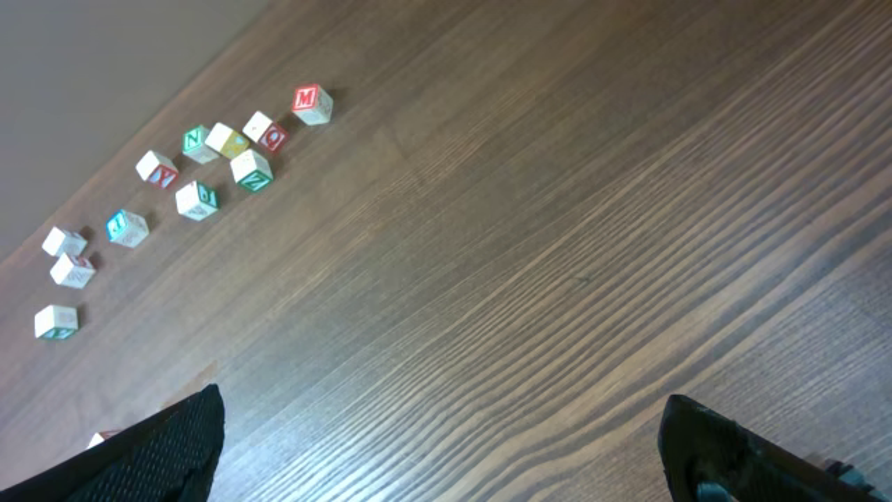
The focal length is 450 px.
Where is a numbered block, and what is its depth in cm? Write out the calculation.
Pixel: (314, 103)
Opposite edges: (293, 104), (332, 104)
Size in the image = 332 - 293 = 39 px
Real size ≈ 4.1 cm
Distance = focal length * real size / size in the image = 450 * 4.1 / 39 = 47.3 cm
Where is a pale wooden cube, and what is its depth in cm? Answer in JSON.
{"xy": [63, 241], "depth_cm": 55.9}
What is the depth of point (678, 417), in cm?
8.8
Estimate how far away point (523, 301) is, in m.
0.381
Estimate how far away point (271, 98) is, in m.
0.546
